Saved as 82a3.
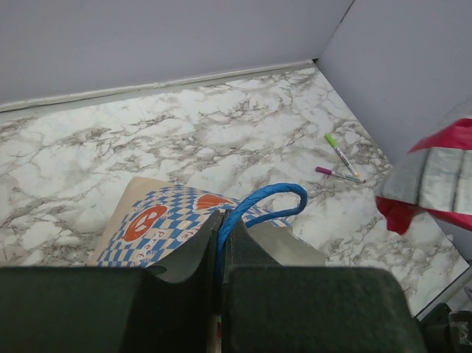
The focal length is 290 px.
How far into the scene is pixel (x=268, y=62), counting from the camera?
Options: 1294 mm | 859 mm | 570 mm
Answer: 859 mm
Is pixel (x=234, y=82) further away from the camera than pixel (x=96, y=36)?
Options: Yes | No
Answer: Yes
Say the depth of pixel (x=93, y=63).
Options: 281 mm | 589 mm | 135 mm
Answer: 589 mm
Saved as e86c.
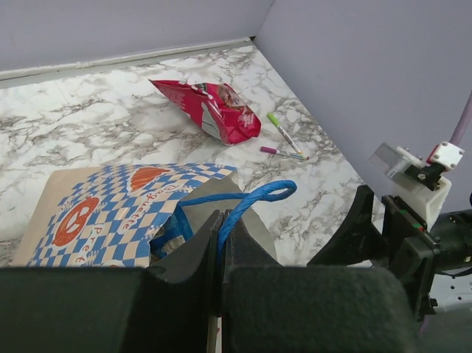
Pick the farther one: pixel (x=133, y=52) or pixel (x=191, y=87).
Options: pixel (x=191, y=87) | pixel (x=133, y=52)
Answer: pixel (x=133, y=52)
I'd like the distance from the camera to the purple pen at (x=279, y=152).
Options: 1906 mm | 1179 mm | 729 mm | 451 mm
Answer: 729 mm
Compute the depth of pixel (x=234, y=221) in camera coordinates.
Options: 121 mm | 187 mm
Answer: 121 mm
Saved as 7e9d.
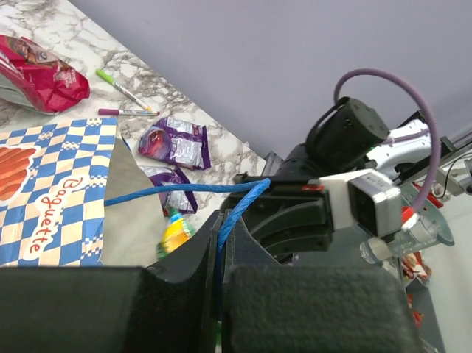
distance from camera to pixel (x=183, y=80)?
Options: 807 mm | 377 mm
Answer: 807 mm
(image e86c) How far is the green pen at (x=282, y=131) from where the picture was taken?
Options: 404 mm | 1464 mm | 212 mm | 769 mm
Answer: 769 mm
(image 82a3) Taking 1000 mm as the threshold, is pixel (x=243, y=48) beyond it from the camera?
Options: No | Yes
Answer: No
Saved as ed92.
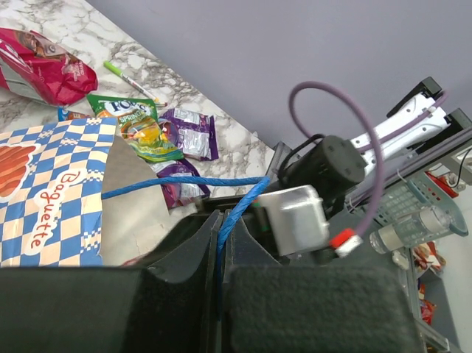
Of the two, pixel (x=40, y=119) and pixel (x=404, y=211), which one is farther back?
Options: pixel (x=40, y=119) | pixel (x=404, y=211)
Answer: pixel (x=404, y=211)
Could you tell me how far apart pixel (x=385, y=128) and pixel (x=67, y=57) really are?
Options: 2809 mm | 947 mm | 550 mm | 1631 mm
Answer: 550 mm
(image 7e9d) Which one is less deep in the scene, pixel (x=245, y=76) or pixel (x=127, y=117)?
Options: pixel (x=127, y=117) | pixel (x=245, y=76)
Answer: pixel (x=127, y=117)
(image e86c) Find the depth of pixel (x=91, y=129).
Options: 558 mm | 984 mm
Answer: 558 mm
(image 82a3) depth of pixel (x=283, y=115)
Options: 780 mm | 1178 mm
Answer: 780 mm
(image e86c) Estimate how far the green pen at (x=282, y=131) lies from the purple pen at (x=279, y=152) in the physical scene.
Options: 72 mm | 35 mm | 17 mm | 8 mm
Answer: 72 mm
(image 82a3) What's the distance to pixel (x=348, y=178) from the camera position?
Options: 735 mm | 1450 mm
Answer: 735 mm
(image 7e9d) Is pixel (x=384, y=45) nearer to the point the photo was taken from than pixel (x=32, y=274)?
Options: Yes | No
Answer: No
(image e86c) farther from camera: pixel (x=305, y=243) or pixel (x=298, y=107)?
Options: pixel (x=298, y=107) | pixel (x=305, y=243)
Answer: pixel (x=298, y=107)
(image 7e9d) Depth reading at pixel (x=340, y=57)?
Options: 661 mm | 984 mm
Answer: 661 mm
